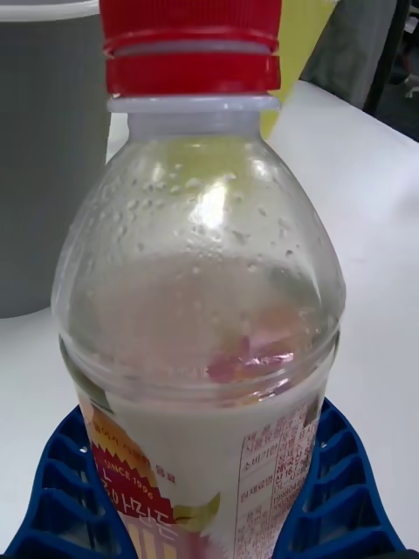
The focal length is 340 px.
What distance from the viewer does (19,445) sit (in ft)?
0.78

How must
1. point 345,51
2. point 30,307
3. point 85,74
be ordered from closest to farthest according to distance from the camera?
point 85,74, point 30,307, point 345,51

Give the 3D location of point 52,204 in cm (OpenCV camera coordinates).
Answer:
(-9.8, -4.8, 21.6)

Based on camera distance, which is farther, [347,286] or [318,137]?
[318,137]

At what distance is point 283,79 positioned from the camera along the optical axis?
342mm

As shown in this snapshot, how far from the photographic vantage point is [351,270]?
420 mm

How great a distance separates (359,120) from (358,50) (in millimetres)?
141

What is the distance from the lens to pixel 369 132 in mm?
689

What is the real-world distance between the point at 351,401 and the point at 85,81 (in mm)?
319

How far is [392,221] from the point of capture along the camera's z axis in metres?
0.51

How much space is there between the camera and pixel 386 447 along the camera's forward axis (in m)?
0.29

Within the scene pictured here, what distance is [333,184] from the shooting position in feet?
1.75

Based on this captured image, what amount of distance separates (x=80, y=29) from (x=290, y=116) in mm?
585

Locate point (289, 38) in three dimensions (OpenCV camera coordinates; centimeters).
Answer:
(7.2, -21.5, 30.2)

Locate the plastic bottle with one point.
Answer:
(200, 297)

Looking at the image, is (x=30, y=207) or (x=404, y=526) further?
(x=404, y=526)

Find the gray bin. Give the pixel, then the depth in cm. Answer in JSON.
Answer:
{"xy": [43, 157], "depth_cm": 18.4}

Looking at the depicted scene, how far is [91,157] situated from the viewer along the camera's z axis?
0.718ft

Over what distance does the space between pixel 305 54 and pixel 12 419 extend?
1.325 ft
